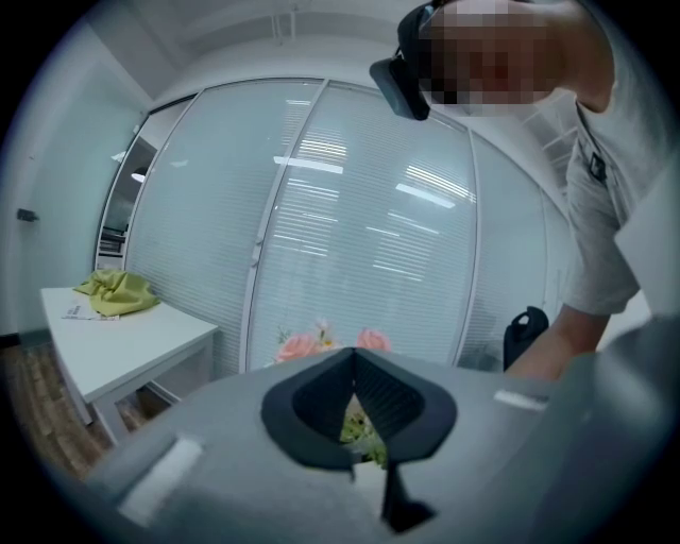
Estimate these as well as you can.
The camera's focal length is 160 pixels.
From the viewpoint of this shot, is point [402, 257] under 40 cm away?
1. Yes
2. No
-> 2.
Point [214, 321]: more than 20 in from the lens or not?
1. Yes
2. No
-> 1.
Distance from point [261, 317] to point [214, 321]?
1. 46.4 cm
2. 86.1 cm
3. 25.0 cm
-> 3.
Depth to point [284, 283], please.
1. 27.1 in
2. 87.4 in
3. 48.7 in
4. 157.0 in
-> 1.
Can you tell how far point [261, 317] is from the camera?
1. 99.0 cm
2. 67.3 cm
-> 2.
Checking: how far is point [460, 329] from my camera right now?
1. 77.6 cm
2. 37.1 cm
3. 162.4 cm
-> 1.
